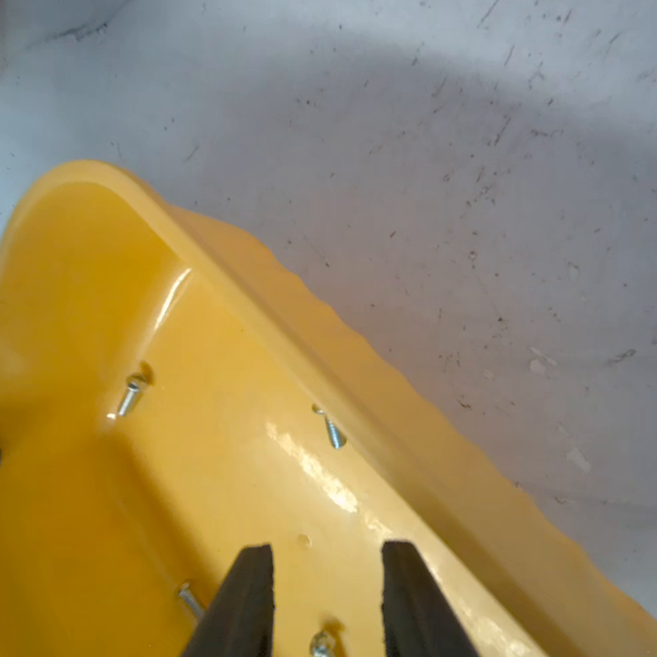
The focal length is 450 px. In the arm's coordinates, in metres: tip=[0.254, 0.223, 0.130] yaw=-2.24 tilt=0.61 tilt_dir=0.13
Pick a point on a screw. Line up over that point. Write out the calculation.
Screw: pixel (324, 643)
Going straight down, the gripper lands at: (442, 428)
Error right in the picture ~ -0.045 m
Error up in the picture ~ -0.089 m
Picture right, in the arm's axes = (cos(yaw), sin(yaw)) = (cos(-2.24), sin(-2.24)) = (-0.620, -0.784)
Picture up, in the arm's axes = (-sin(yaw), cos(yaw)) = (0.784, -0.620)
Move = error right * picture right + error up * picture up = -0.045 * (-0.620, -0.784) + (-0.089) * (0.784, -0.620) = (-0.042, 0.090) m
Target = tip + move = (0.254, 0.223) + (-0.042, 0.090) = (0.212, 0.313) m
Distance to move = sqrt((-0.042)**2 + 0.090**2) = 0.099 m
Lined up to begin with (within 0.02 m)? 0.099 >= 0.02, so no
